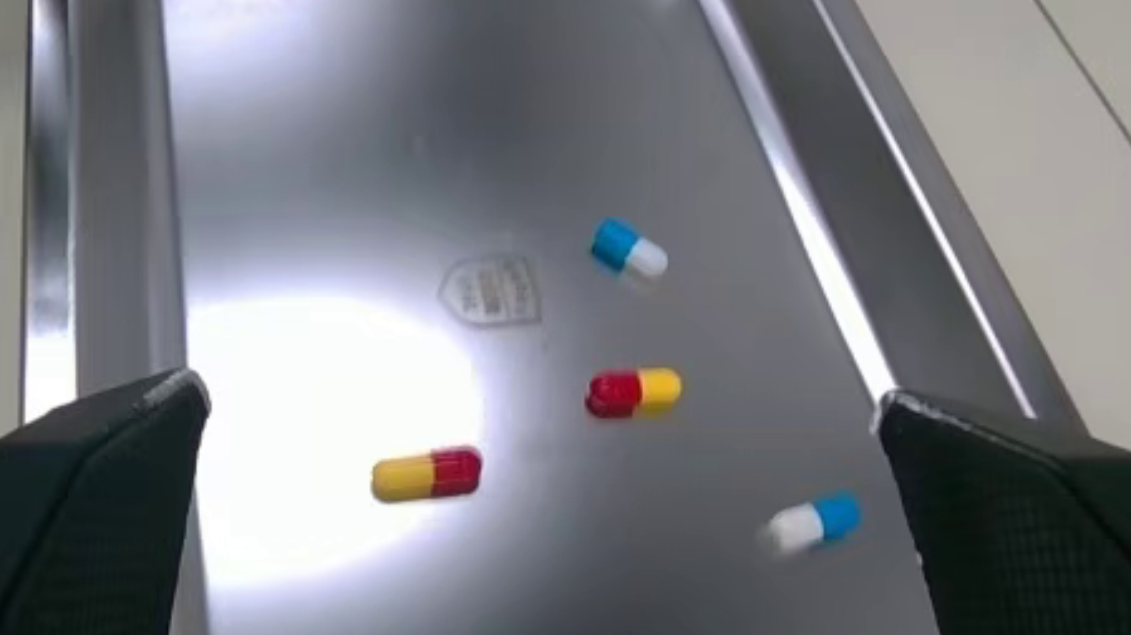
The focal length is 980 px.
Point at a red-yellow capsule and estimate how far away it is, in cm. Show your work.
Pixel: (447, 474)
Edge pixels: (375, 480), (480, 469)
Span in pixels = sqrt((480 - 375)^2 + (480 - 469)^2) = 106 px
Actual span ≈ 2.2 cm
Depth = focal length * actual span / span in pixels = 980 * 2.2 / 106 = 20.3 cm
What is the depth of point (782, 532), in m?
0.208
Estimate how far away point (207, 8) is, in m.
0.262
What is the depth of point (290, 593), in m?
0.189
